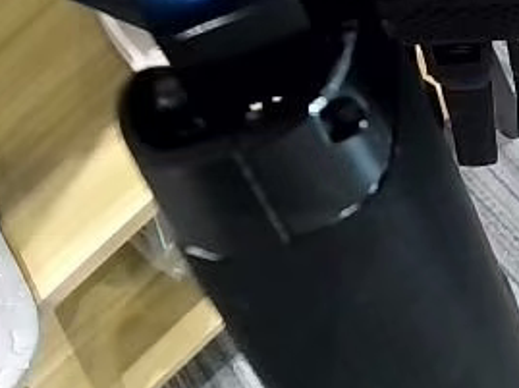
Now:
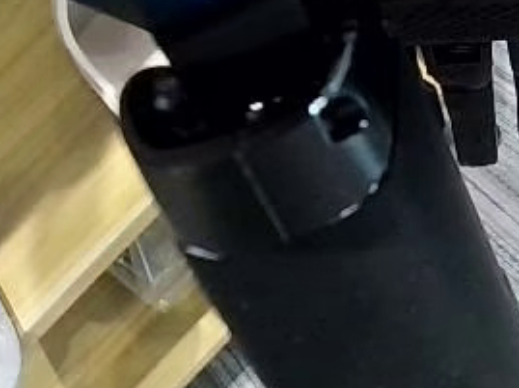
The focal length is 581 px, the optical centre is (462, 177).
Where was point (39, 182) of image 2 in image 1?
[62, 146]
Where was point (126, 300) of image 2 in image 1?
[139, 265]
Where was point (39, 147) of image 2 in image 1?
[63, 109]
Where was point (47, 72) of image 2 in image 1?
[73, 31]
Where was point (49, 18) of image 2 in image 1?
out of view
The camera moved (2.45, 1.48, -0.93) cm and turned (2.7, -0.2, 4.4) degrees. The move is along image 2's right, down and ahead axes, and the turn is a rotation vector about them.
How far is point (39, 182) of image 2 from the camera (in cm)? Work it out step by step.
Match in image 1: (62, 146)
Lens distortion: small
Corrected for the turn = (62, 146) rotated by (-2.7, 0.2, -4.4) degrees = (65, 204)
Shift in x = 65 - 39 = 26 px
Pixels from centre = 65 - 462 = -397 px
Depth = (focal length · move right - pixels from centre · move ahead) / shift = (581 · 2.45 - (-397) · (-0.93)) / 26 = (1423.45 - 369.21) / 26 = 1054.24 / 26 = 40.5 cm
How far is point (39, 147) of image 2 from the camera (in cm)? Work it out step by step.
Match in image 1: (63, 109)
Lens distortion: small
Corrected for the turn = (63, 109) rotated by (-2.7, 0.2, -4.4) degrees = (64, 167)
Shift in x = 64 - 39 = 25 px
Pixels from centre = 64 - 462 = -398 px
Depth = (focal length · move right - pixels from centre · move ahead) / shift = (581 · 2.45 - (-398) · (-0.93)) / 25 = (1423.45 - 370.14) / 25 = 1053.31 / 25 = 42.1 cm
